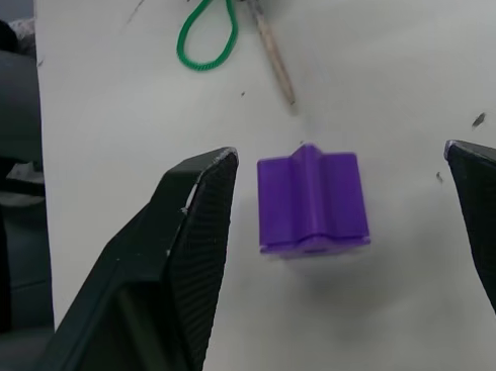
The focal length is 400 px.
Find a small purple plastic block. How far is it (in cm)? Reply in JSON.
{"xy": [310, 194], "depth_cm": 11.1}
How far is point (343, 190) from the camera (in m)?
0.118
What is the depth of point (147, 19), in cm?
17.7
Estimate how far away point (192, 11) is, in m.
0.177
